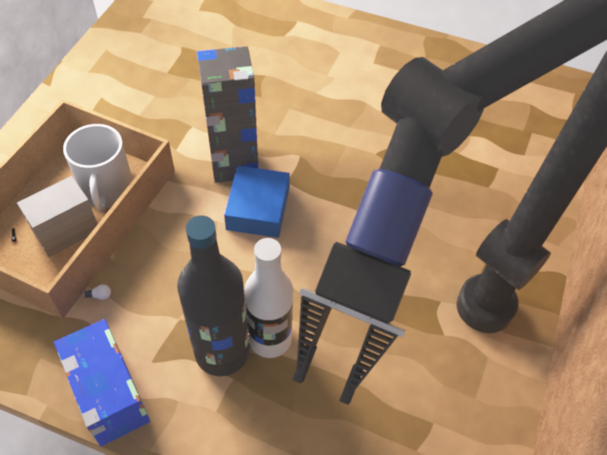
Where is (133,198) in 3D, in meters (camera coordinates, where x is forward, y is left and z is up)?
(1.013, 0.254, 0.044)

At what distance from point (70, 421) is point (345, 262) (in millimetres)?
489

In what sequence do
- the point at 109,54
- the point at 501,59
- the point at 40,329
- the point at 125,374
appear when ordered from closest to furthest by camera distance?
the point at 501,59, the point at 125,374, the point at 40,329, the point at 109,54

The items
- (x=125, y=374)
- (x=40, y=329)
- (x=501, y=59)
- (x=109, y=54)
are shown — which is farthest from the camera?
(x=109, y=54)

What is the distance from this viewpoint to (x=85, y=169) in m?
0.98

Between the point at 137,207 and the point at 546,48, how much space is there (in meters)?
0.67

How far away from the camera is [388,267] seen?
58.7cm

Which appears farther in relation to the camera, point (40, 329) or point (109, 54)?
point (109, 54)

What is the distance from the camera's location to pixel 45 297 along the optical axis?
2.994 feet

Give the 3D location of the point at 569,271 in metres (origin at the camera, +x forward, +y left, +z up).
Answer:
(1.011, -0.398, -0.065)

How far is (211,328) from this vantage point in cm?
79.1

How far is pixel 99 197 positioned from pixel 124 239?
0.246 ft

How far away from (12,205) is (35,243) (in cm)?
8.5

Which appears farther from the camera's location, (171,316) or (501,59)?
(171,316)

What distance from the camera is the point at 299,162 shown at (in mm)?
1127

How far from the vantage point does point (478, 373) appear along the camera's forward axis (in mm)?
924

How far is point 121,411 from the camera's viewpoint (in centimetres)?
80.5

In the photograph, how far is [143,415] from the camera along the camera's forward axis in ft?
2.78

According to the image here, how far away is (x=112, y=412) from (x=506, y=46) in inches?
23.30

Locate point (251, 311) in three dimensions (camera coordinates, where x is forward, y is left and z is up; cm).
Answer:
(83.2, 6.4, -10.3)

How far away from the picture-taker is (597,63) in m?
2.19

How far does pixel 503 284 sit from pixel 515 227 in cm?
10.4
